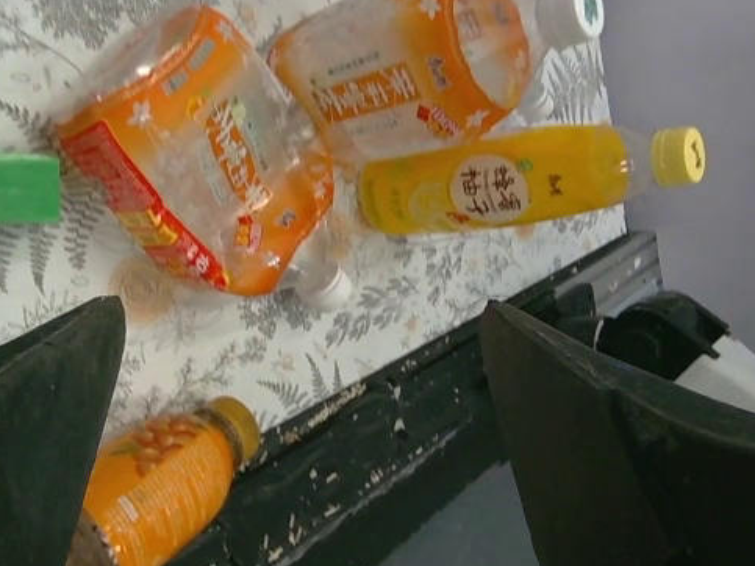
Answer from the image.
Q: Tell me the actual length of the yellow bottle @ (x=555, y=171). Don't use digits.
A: twenty-two centimetres
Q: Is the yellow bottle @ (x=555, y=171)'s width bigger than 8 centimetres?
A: no
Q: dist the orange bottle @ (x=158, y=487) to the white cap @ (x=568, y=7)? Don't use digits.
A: twenty-nine centimetres
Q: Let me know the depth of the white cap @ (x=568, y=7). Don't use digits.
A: twenty-seven centimetres
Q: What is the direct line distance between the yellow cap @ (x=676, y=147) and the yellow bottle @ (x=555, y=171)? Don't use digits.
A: six centimetres
